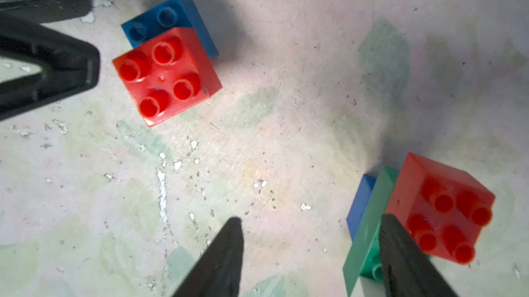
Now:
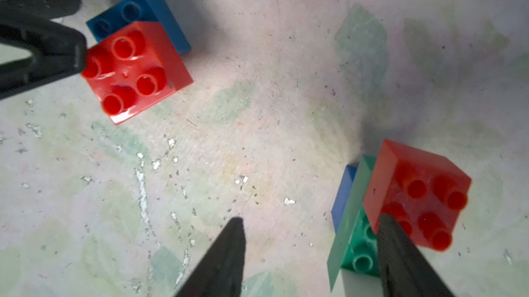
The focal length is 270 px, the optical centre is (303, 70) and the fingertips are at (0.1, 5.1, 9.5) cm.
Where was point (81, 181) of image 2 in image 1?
[103, 179]
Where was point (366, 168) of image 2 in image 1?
[387, 179]
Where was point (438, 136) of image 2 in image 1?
[454, 149]
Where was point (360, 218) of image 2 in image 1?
[379, 227]
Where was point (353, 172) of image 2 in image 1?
[372, 182]
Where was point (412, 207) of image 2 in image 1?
[437, 221]
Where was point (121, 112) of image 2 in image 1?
[156, 115]
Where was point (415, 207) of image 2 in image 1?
[440, 220]
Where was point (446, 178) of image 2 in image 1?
[472, 194]
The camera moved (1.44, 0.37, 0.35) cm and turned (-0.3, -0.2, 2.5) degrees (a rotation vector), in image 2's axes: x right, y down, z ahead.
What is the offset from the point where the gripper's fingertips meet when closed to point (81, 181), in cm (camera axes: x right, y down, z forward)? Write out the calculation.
Match in image 1: (103, 179)
Lens distortion: small
Without the rotation = (103, 179) rotated by (0.3, 0.2, -2.5) degrees = (110, 186)
Parallax in x = 110 - 81 = 29 px
Pixels from centre = 110 - 303 = -193 px
Depth = (focal length * move right - pixels from centre * move ahead) / parallax = (270 * 1.44 - (-193) * 0.35) / 29 = (388.8 - (-67.55)) / 29 = 456.35 / 29 = 15.7 cm
Right of the camera ≈ -13.0 cm
Down from the camera ≈ 6.1 cm
Offset = (right, down, depth) - fingertips = (-13.0, 6.1, 15.7) - (0.1, 5.1, 9.5) = (-13.1, 1.0, 6.2) cm
Between the fingers? no
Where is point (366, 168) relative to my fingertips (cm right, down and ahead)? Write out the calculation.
Match in image 1: (387, 179)
Lens distortion: small
Without the rotation = (387, 179) rotated by (0.3, 0.2, -2.5) degrees = (393, 174)
Parallax in x = 393 - 366 = 27 px
Pixels from centre = 393 - 303 = 90 px
Depth = (focal length * move right - pixels from centre * move ahead) / parallax = (270 * 1.44 - 90 * 0.35) / 27 = (388.8 - 31.5) / 27 = 357.3 / 27 = 13.2 cm
Right of the camera ≈ 3.1 cm
Down from the camera ≈ 4.5 cm
Offset = (right, down, depth) - fingertips = (3.1, 4.5, 13.2) - (0.1, 5.1, 9.5) = (3.0, -0.6, 3.7) cm
Between the fingers? no
